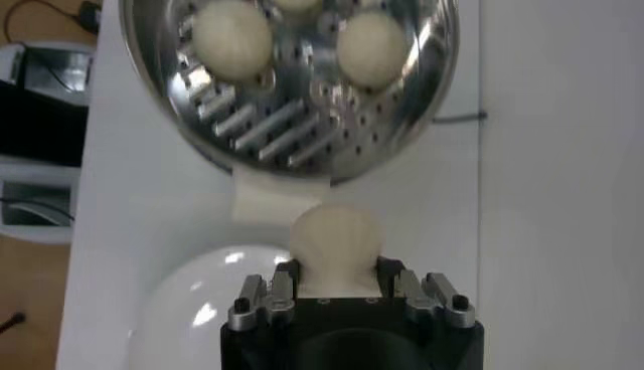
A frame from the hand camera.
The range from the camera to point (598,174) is 567 millimeters.
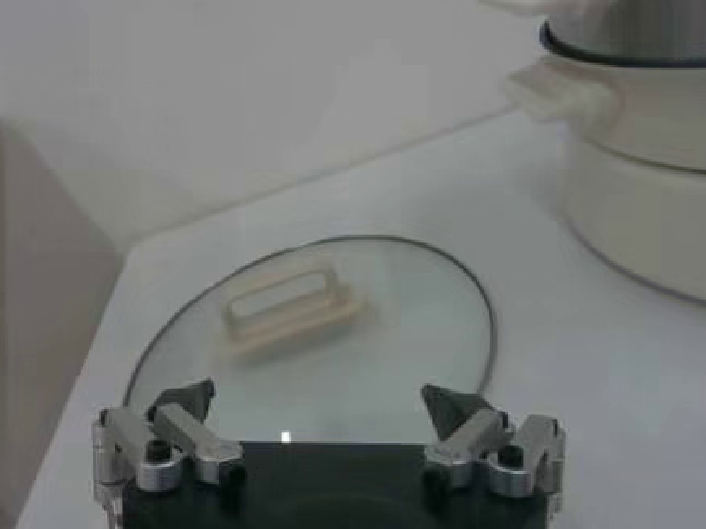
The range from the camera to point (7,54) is 537 millimeters.
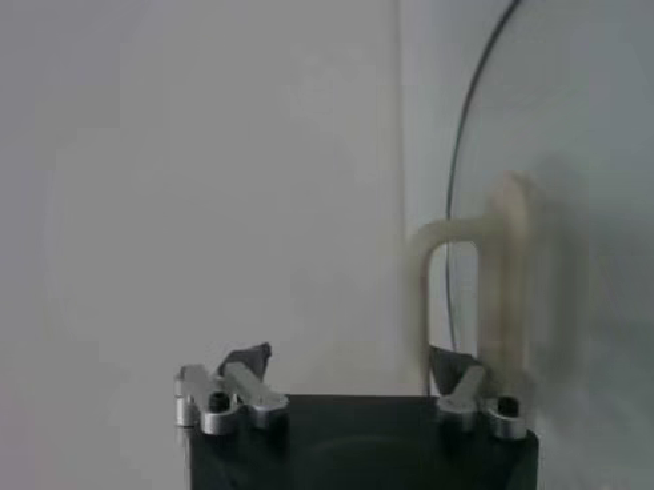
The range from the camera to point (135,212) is 465 millimeters.
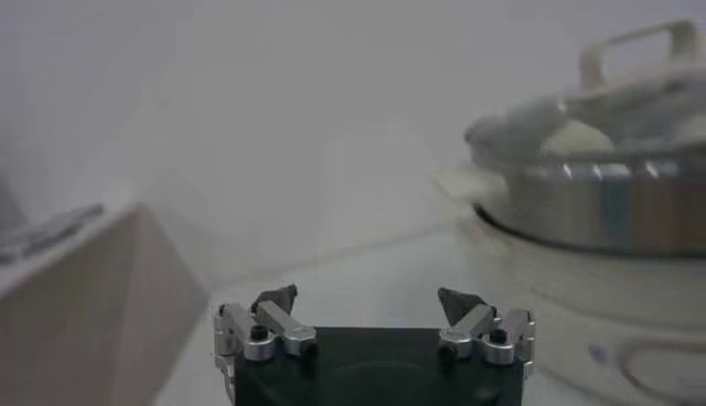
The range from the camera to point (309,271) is 649 millimeters.
